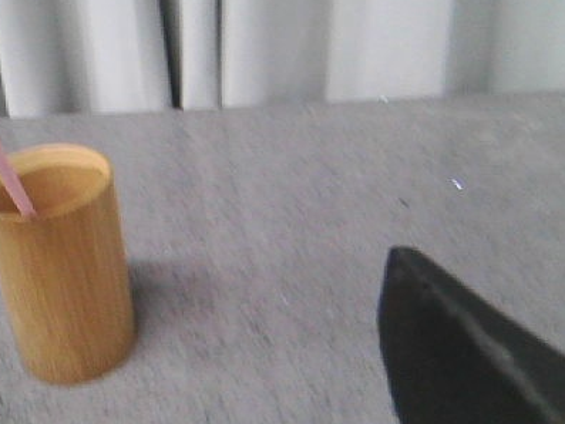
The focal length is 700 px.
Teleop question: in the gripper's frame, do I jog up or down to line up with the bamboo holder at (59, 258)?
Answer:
down
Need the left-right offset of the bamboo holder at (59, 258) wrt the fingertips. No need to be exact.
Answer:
left 74 mm
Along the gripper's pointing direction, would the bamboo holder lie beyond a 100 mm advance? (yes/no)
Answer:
yes
